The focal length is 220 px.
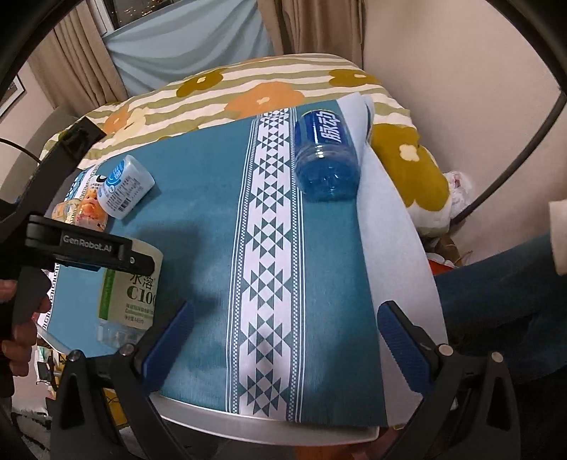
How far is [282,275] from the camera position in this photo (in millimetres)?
198

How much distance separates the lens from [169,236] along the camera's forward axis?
233 millimetres

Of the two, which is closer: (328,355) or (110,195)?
(328,355)

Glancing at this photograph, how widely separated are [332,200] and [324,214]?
0.02 m

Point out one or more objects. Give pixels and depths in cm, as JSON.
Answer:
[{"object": "flowered bedspread", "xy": [255, 95], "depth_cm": 67.2}]

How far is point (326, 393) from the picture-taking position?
0.14 m

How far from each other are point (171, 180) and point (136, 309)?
19.4cm

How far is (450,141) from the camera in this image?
0.51 meters

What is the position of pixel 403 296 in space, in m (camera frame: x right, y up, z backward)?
(0.076, -0.036, -0.120)

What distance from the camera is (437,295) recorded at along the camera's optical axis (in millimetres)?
107

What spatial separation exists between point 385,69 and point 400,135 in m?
0.73

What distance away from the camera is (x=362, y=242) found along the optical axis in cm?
16.4

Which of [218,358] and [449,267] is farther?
[449,267]

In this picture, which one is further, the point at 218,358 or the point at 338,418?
the point at 218,358

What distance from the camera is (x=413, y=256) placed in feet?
0.40

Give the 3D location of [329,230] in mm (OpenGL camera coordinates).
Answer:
(44, 10, -210)

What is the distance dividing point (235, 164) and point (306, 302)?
0.19 meters

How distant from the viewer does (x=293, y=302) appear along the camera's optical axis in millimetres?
186
